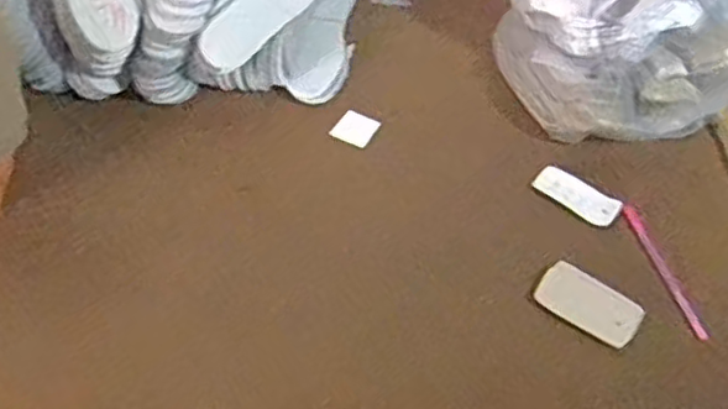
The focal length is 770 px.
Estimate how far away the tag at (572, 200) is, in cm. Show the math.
Edges: (536, 176), (617, 219)
True size ≈ 11.4 cm
Apparent size = √((617 - 536)² + (219 - 176)²) = 92 px
Depth = focal length · true size / apparent size = 770 · 11.4 / 92 = 95.4 cm
